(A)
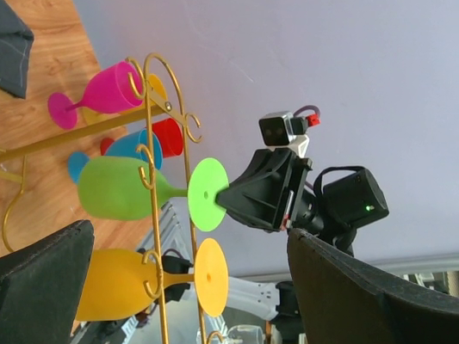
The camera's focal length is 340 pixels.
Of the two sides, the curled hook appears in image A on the left.
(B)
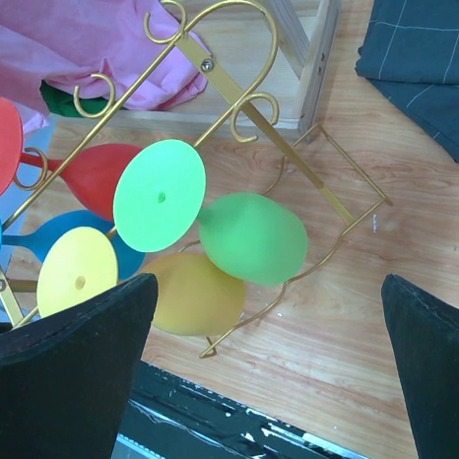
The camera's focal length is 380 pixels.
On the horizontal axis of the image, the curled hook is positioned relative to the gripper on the left.
